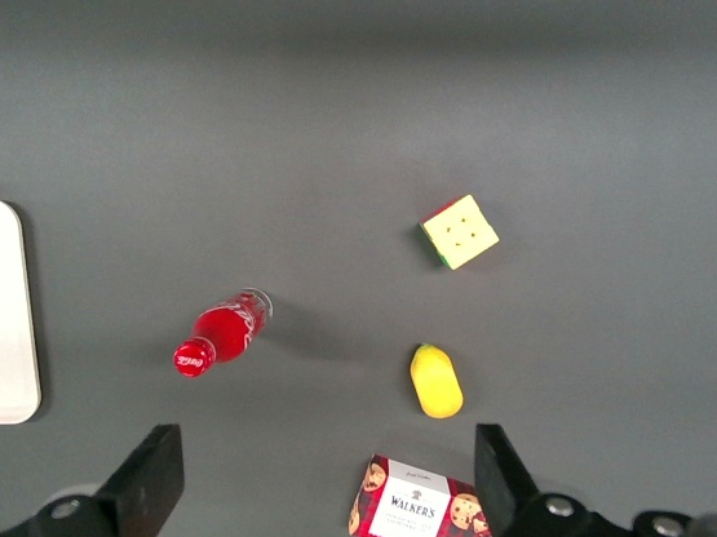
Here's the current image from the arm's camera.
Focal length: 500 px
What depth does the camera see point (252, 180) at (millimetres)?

~552 mm

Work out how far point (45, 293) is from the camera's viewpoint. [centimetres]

~56.9 cm

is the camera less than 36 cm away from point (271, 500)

no

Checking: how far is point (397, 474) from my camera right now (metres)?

~0.556 m

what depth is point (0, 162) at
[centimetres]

~55.2 cm

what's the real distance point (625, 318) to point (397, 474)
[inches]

~12.3 in

